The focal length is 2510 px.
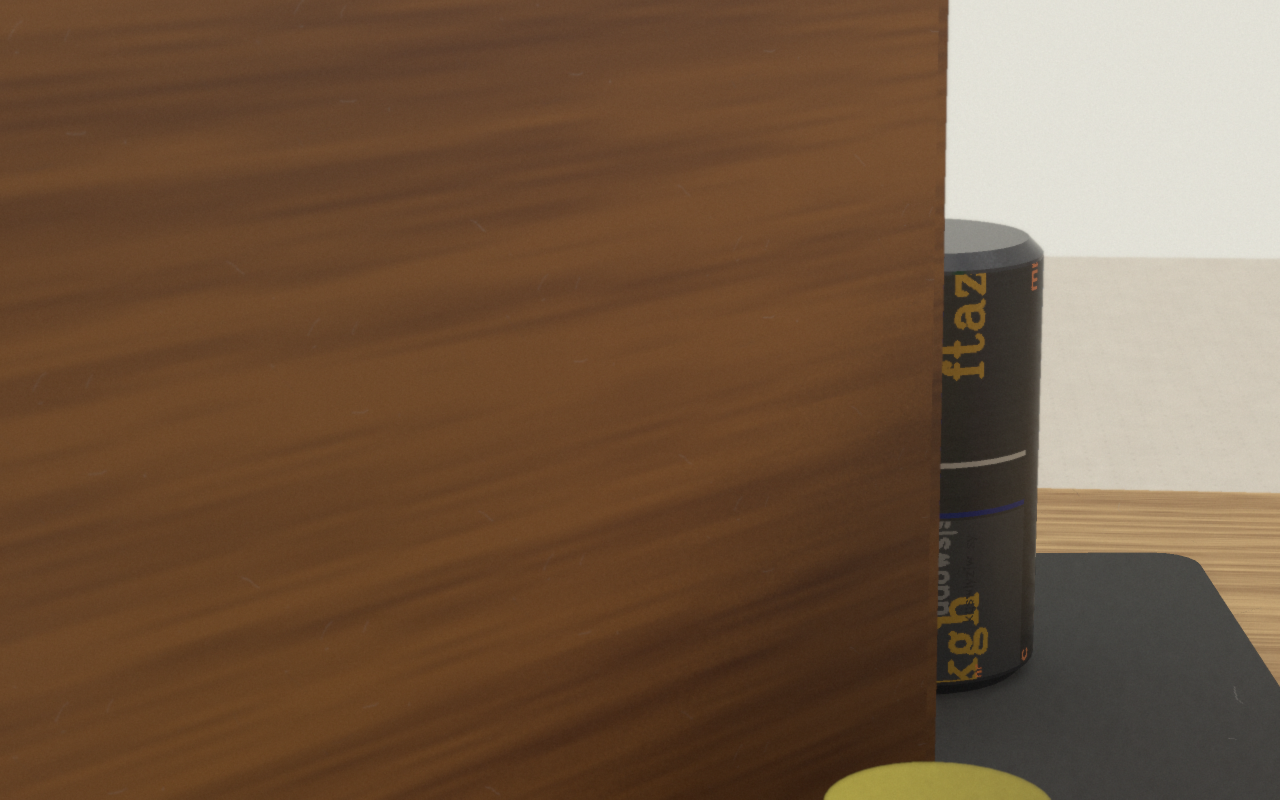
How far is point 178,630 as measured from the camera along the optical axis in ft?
1.41

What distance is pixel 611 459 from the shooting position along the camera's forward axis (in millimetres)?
500

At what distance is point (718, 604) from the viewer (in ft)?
1.74

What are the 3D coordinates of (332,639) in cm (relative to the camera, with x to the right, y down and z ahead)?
(-5.6, 4.3, 45.4)

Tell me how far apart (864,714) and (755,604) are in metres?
0.05

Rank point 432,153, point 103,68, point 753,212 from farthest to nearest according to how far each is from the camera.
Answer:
point 753,212 → point 432,153 → point 103,68

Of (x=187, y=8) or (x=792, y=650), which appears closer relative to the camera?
(x=187, y=8)

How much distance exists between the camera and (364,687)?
1.515 ft

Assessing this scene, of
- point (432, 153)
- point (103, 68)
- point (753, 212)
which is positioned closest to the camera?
point (103, 68)

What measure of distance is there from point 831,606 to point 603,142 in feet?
0.43

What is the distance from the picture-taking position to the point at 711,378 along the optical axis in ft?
1.70

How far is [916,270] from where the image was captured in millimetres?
563

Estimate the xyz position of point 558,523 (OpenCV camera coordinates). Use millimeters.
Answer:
(-16, 24, 492)

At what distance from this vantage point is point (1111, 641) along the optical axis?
0.73 m

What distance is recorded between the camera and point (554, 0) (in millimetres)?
469

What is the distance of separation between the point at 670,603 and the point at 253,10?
0.16 m

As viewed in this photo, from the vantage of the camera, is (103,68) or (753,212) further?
(753,212)

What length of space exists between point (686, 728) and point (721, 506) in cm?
4.8

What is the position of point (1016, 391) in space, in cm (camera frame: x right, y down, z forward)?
(10.1, -0.2, 67.0)

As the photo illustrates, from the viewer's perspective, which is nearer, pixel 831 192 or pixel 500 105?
pixel 500 105

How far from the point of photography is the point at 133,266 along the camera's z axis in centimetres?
41.0

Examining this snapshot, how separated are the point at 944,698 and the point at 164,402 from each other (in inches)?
12.56

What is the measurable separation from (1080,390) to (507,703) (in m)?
3.58
